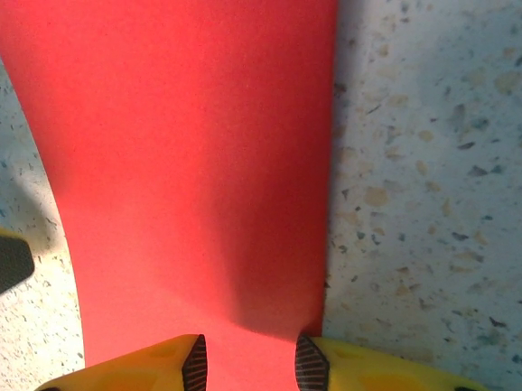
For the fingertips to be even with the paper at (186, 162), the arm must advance 2 centimetres.
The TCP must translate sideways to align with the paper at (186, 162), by 2 centimetres left.
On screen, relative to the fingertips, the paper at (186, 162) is higher.
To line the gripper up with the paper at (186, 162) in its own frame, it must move 4 centimetres up.
